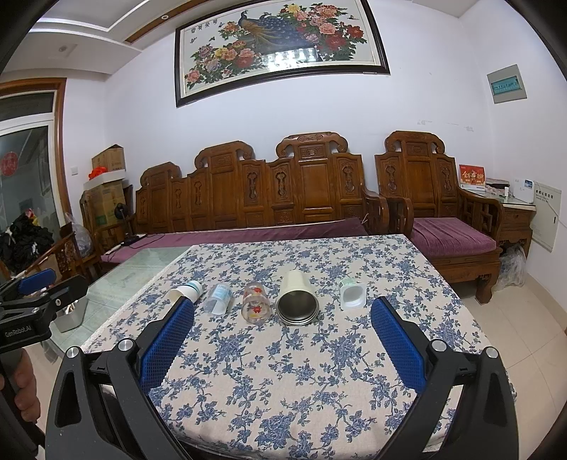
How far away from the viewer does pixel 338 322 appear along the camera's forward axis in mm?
441

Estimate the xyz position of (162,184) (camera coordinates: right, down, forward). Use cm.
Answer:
(-111.6, -50.4, 177.1)

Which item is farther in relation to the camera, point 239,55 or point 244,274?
point 239,55

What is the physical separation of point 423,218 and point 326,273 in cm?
116.6

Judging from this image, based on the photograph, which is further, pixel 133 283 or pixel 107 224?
pixel 107 224

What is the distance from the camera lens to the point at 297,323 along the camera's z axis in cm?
44.7

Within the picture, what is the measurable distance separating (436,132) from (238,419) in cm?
197.4

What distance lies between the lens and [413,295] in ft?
1.538

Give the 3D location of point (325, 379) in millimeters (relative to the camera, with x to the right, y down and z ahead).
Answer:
(73, 237, 308)

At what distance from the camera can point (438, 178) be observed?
1.297 m

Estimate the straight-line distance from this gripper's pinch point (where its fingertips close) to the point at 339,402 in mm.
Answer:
267

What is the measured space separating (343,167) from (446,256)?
0.927m

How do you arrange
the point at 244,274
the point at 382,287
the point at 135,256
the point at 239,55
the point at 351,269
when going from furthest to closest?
the point at 239,55, the point at 135,256, the point at 244,274, the point at 351,269, the point at 382,287

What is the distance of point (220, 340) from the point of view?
424 mm

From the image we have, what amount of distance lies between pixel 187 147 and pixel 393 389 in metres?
2.034

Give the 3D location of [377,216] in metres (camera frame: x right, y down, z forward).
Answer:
(0.479, -0.110, 1.016)

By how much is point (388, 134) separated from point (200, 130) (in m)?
1.520

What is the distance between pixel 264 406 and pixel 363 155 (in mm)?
1600

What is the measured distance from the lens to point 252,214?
5.344ft

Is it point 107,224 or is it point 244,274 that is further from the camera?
point 107,224

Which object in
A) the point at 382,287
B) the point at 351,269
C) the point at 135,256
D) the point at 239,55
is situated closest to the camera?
the point at 382,287

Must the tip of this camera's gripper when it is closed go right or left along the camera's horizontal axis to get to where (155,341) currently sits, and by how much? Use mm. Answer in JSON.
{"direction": "left", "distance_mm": 54}

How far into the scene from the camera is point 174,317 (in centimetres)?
9.0

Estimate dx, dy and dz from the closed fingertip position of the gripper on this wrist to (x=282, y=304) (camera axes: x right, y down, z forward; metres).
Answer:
(0.000, 0.104, 0.326)

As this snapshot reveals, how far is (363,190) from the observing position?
53.01 inches

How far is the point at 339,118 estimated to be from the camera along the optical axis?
4.586 feet

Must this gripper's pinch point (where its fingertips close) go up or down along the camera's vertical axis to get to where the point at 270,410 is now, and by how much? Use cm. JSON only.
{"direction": "down", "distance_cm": 22.9}
